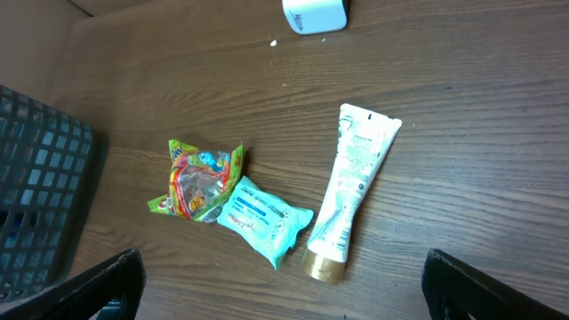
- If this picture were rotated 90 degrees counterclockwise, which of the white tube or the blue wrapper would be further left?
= the white tube
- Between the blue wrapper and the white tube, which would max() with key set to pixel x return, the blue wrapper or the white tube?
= the white tube
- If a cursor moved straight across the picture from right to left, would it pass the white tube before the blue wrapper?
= yes
